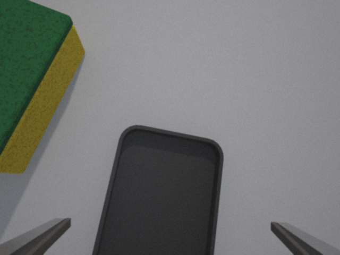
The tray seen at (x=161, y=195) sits 15.1 cm from the camera.
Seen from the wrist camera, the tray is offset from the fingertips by 0.6 cm to the left.
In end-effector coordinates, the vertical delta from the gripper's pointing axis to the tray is 0.4 cm up.
